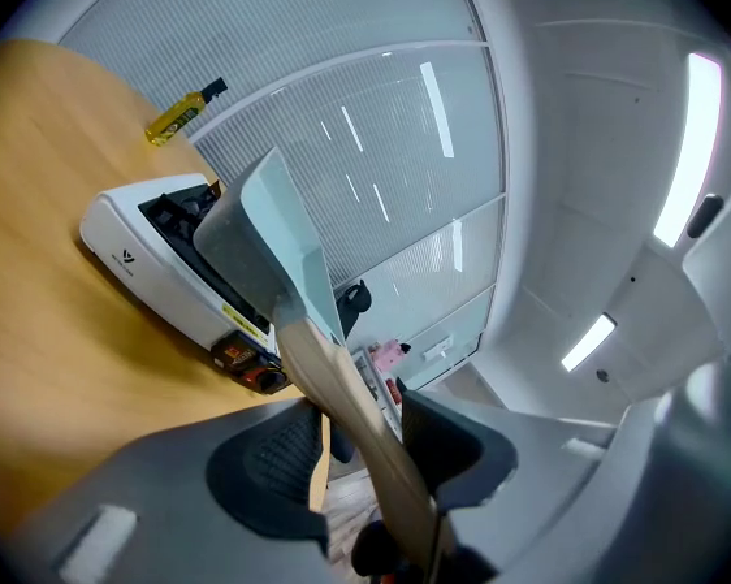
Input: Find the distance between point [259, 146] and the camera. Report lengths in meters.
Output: About 0.682 meters.
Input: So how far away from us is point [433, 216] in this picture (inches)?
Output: About 47.9 inches.
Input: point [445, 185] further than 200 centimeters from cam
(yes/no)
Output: No.
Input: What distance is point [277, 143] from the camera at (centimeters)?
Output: About 70.5 centimeters.
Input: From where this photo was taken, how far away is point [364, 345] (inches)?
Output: About 70.8 inches.
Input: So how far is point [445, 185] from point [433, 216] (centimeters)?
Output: About 21.4 centimeters.
